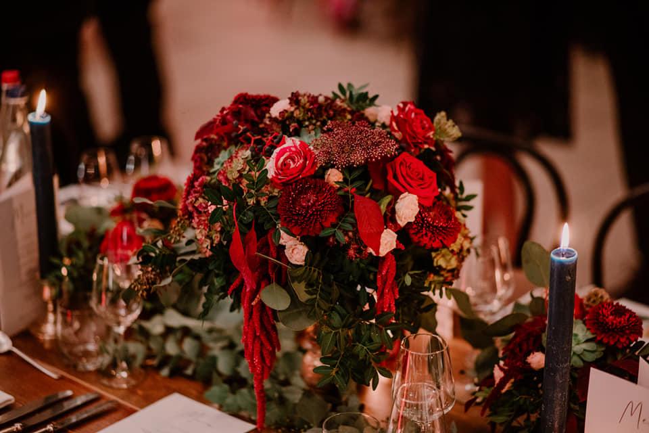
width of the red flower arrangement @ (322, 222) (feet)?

Approx. 1.2 feet

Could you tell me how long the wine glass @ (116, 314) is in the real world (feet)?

Approx. 0.6 feet

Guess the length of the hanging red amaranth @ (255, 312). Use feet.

Approx. 0.9 feet

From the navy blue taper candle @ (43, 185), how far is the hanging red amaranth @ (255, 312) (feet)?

Approx. 1.7 feet

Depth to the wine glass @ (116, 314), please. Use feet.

Approx. 5.4 feet

